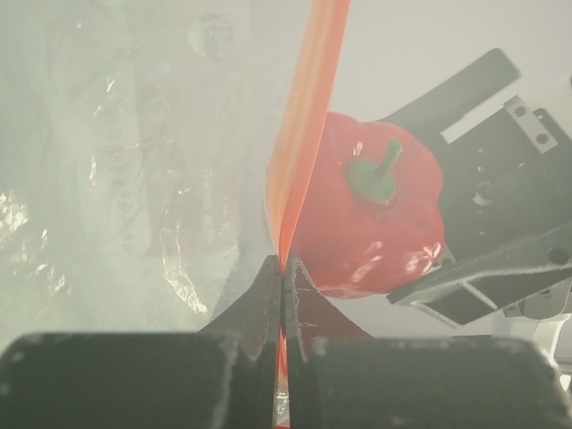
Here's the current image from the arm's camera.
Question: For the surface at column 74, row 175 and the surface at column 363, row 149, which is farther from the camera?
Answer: the surface at column 74, row 175

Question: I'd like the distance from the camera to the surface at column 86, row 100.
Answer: 28.7 cm

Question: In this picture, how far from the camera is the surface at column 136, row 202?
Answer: 31.4 cm

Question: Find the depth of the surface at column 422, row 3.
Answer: 61.9 cm

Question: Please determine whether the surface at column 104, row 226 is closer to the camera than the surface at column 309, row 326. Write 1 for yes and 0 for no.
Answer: 0

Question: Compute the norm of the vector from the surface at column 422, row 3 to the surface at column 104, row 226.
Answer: 58.0 cm

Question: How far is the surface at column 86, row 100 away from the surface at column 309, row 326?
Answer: 27.3 cm

